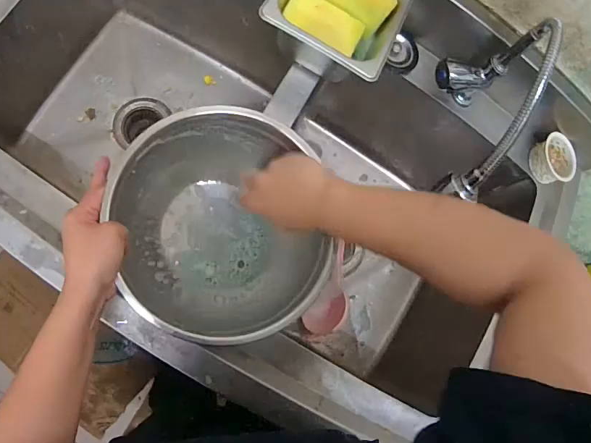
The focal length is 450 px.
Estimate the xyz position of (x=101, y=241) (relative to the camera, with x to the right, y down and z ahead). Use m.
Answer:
(-0.169, 0.019, 0.366)

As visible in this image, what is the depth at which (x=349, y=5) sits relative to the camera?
0.55m

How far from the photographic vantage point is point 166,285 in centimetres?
48.8

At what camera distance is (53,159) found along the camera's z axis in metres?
0.76

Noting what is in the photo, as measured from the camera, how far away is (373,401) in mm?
550

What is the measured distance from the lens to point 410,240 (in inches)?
14.46

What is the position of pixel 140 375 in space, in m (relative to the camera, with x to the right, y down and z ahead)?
(-0.450, 0.479, 1.245)

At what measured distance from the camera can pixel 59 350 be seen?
322 mm

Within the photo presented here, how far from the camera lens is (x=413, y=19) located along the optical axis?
61.7 centimetres

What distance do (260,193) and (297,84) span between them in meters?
0.20

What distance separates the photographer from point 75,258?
0.35m

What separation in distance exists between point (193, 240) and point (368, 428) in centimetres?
33.6

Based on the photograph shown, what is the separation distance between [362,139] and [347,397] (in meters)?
0.47

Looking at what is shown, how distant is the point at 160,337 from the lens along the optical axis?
48.1cm

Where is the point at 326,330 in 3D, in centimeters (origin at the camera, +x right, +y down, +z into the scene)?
(6.2, 20.1, 81.7)
